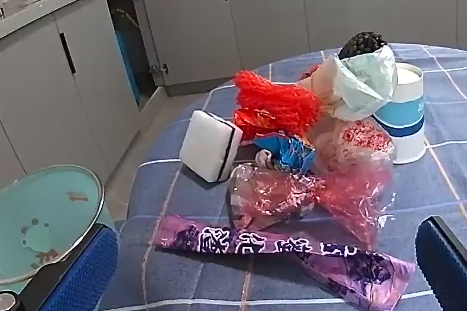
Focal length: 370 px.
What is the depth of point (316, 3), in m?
1.825
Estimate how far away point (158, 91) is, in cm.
202.7
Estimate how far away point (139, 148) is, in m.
1.628
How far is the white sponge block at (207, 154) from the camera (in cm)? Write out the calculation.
Physical size ≈ 6.5 cm
Endpoints: (199, 178), (220, 117)
Size in the image = √((220 − 199)² + (178 − 117)²) = 65 px
Distance from the camera = focal length × physical size / size in the image = 370 × 6.5 / 65 = 37.0 cm
